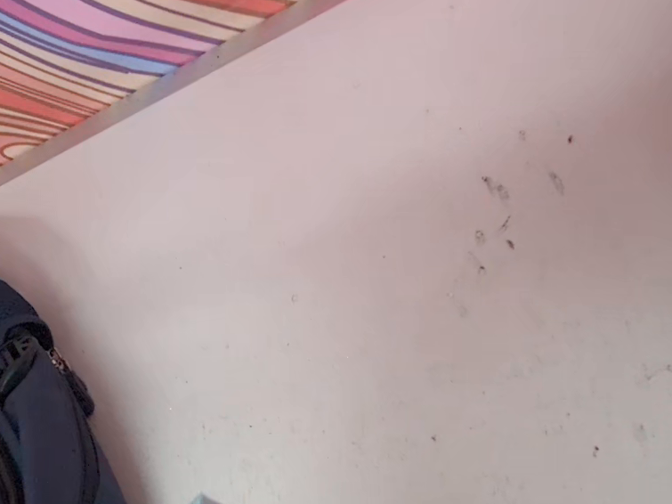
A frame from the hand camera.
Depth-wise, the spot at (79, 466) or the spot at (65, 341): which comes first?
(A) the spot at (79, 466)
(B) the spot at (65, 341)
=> A
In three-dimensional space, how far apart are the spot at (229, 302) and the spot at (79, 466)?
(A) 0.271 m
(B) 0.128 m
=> B
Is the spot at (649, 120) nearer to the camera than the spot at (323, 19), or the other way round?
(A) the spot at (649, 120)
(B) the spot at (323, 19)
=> A
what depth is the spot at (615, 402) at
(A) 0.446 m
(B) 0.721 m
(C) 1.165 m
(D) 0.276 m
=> D
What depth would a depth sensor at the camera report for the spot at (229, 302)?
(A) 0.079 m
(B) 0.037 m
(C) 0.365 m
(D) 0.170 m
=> C
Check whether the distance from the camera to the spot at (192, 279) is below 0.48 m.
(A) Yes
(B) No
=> A
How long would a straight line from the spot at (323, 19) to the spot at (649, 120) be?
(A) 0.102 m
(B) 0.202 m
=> B
